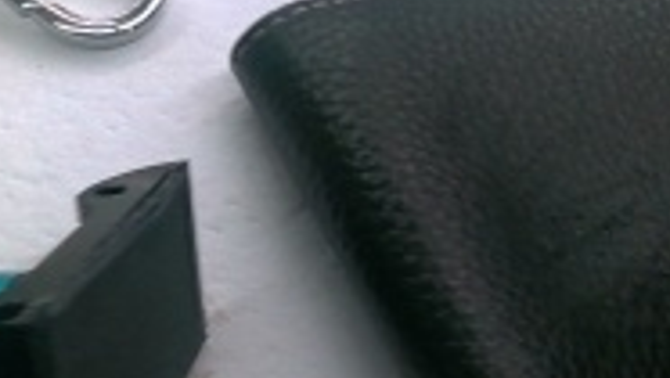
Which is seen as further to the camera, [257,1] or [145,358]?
[257,1]

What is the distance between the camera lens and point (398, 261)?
0.100 metres

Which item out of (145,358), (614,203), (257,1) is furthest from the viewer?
(257,1)

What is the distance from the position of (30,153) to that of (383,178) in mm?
50

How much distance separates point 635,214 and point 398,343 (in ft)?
0.127

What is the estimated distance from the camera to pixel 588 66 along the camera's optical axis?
11.8 cm

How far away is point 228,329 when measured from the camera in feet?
0.346

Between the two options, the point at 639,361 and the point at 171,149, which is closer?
the point at 639,361

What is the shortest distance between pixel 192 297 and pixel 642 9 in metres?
0.085

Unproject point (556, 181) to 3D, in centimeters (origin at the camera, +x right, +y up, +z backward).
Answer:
(3.1, 0.1, -10.8)

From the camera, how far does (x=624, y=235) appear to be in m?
0.105

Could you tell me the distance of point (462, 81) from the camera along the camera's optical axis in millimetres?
113

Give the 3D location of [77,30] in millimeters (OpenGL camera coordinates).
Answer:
(-38, 24, -123)

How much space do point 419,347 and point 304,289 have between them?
0.065 feet

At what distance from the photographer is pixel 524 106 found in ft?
0.370

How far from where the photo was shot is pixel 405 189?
0.104 m

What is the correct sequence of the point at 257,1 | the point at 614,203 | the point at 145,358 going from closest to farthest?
the point at 145,358 → the point at 614,203 → the point at 257,1

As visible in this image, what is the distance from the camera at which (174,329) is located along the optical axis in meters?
0.086

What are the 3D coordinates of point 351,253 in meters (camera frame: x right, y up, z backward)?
(0.002, -0.009, -0.104)

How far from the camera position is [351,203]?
0.341 feet

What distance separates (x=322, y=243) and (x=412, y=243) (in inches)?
0.69

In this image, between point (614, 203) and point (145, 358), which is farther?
point (614, 203)
